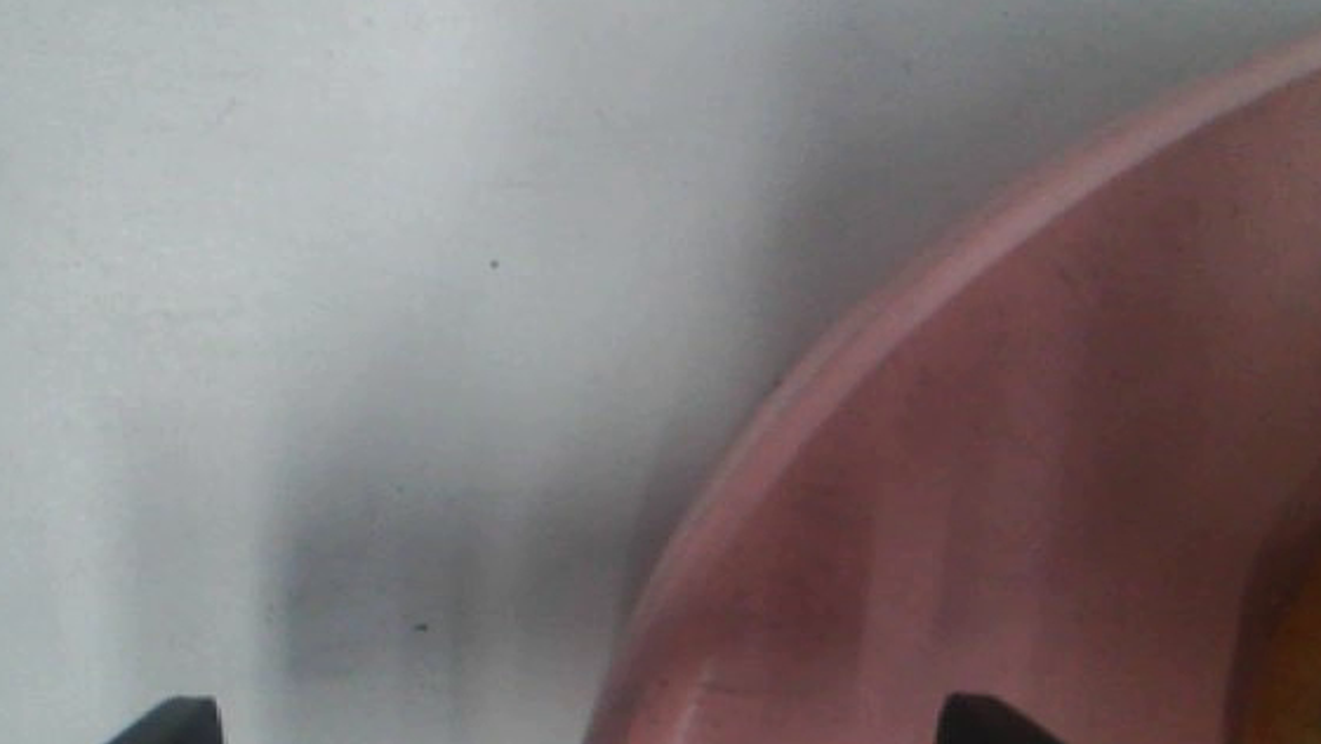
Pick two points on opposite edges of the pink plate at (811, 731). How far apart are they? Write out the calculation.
Real span ≈ 6.7 cm
Edges: (709, 492), (1254, 658)
Apparent span = √((1254 − 709)² + (658 − 492)²) = 570 px
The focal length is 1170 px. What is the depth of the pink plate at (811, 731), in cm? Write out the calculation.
Distance from the camera = focal length × real span / apparent span = 1170 × 6.7 / 570 = 13.8 cm
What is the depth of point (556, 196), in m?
0.132
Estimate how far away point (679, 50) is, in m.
0.130
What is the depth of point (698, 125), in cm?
13.2
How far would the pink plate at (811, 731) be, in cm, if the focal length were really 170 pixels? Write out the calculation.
Distance from the camera = focal length × real span / apparent span = 170 × 6.7 / 570 = 2.0 cm
